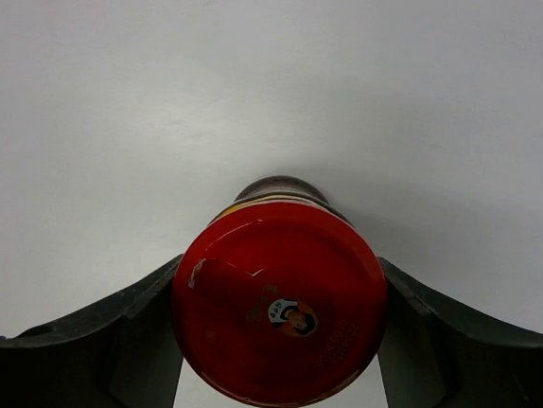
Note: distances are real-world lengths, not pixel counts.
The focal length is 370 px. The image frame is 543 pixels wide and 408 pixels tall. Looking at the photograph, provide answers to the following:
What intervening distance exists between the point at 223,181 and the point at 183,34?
0.309 feet

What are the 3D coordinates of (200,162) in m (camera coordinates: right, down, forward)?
(-0.046, -0.027, 0.241)

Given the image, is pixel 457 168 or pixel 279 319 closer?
pixel 279 319

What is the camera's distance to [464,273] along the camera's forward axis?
24.2 cm

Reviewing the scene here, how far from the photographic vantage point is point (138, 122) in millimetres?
239

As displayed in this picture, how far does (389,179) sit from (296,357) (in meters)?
0.159

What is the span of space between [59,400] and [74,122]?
0.712 ft

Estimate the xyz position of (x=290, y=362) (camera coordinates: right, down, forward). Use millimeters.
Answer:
(6, 46, 108)

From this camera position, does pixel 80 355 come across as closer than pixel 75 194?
Yes

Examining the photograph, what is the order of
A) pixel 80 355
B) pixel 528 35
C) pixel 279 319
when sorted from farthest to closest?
pixel 528 35, pixel 279 319, pixel 80 355

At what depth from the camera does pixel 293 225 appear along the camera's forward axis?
0.342 feet

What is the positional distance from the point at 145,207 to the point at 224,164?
59mm

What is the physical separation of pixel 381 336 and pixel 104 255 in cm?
19.9

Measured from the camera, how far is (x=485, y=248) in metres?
0.241

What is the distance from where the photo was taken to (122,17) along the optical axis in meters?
0.234

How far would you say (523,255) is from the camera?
0.240 m

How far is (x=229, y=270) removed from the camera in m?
0.106

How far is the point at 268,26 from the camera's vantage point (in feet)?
0.760

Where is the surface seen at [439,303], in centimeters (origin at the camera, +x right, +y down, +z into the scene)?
(4.2, 2.5, 9.0)

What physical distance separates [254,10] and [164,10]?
0.185 ft

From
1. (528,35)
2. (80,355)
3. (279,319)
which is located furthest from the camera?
(528,35)

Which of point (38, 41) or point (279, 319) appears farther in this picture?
point (38, 41)

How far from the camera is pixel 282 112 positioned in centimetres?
23.6
